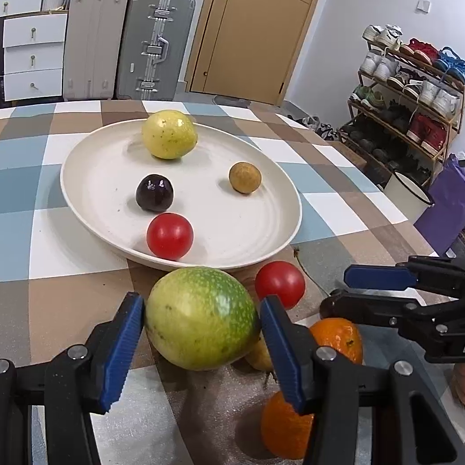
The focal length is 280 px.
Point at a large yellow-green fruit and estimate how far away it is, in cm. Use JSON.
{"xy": [168, 130], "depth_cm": 23.1}
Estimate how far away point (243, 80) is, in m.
1.99
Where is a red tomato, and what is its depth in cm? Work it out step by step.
Pixel: (170, 235)
Opposite edges: (147, 228), (192, 243)
Span in the image = sqrt((192 - 147)^2 + (243 - 228)^2) = 47 px
Physical span: about 2.8 cm
Distance from the camera = focal length * physical span / span in the image = 280 * 2.8 / 47 = 16.7 cm
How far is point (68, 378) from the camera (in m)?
0.06
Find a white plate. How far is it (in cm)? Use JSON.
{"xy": [240, 231], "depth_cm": 21.3}
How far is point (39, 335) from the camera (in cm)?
12.0
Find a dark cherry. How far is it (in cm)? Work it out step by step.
Pixel: (153, 195)
Opposite edges: (151, 211), (159, 174)
Span in the image = sqrt((159 - 151)^2 + (211 - 174)^2) = 38 px
Physical span: about 2.7 cm
Distance from the camera = focal length * physical span / span in the image = 280 * 2.7 / 38 = 19.9 cm
